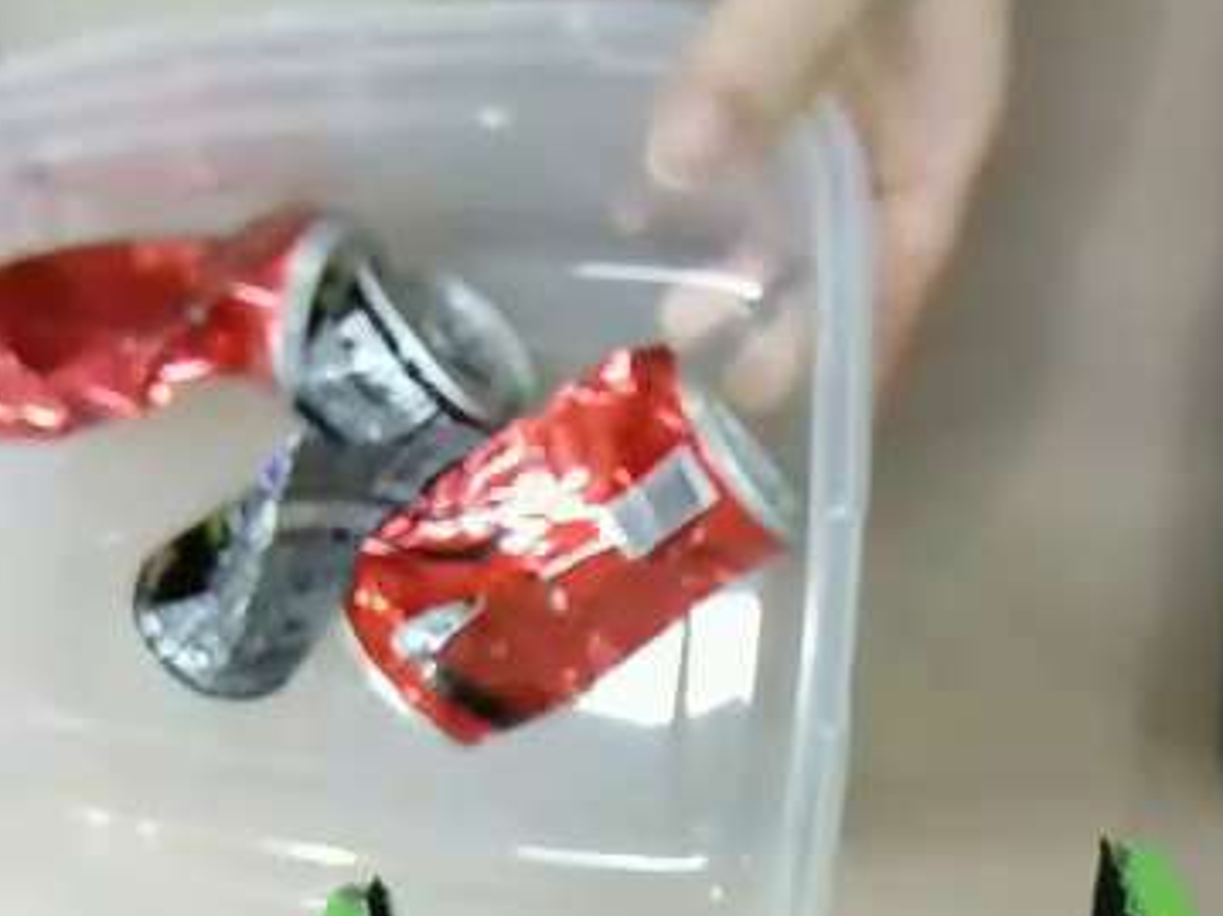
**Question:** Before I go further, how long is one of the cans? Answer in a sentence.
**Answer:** The span of one of the cans along its longest direction is 93 mm.

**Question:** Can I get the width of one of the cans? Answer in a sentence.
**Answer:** To grasp one of the cans, the gripper must open about 55 mm.

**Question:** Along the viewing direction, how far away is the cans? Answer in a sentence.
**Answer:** The cans sit 255 mm from the camera.

